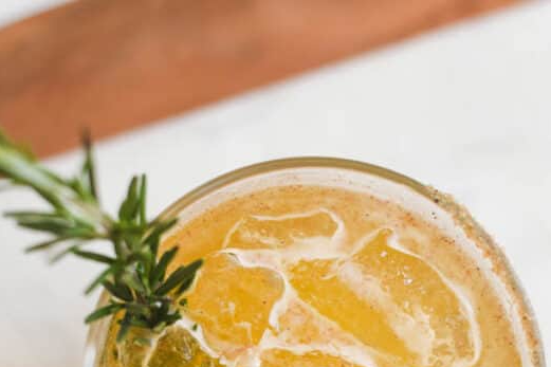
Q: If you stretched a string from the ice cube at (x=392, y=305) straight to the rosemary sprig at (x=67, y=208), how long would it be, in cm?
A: about 7.0 centimeters
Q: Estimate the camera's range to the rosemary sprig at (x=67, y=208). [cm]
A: about 26.2 centimeters
